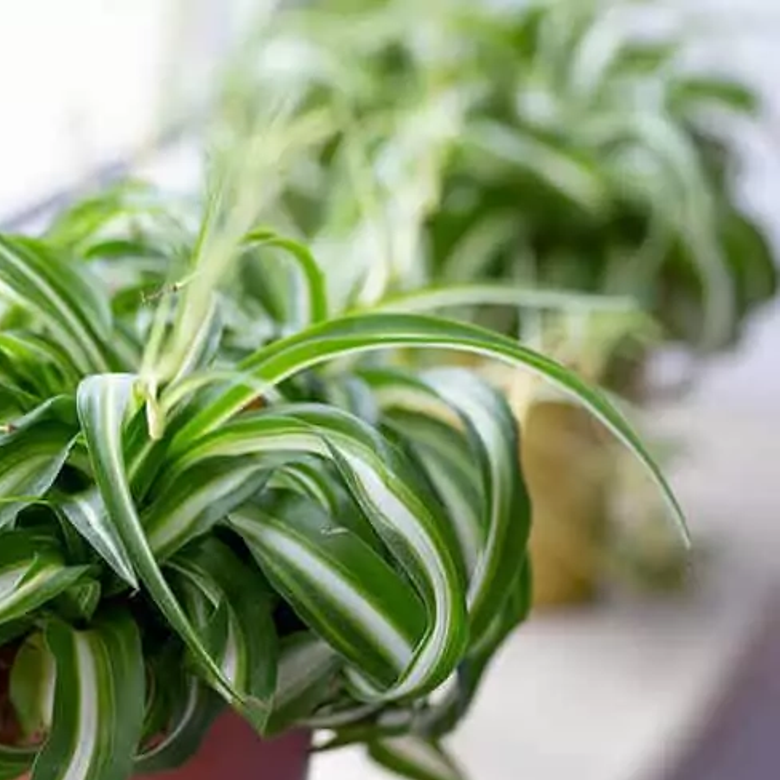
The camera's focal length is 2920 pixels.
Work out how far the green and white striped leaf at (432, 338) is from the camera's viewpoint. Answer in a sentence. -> The camera sees the green and white striped leaf at (432, 338) at a depth of 96.6cm.
